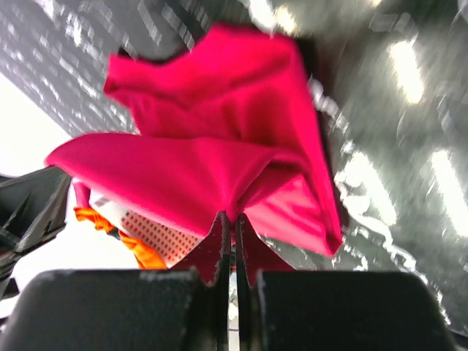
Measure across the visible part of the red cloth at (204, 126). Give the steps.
Physical size ≈ 12.4 cm
Opposite edges: (189, 233), (219, 25)
Apparent size = √((219 - 189)² + (233 - 25)²) = 210 px
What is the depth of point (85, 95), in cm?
41.0
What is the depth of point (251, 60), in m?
0.170
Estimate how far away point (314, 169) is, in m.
0.203
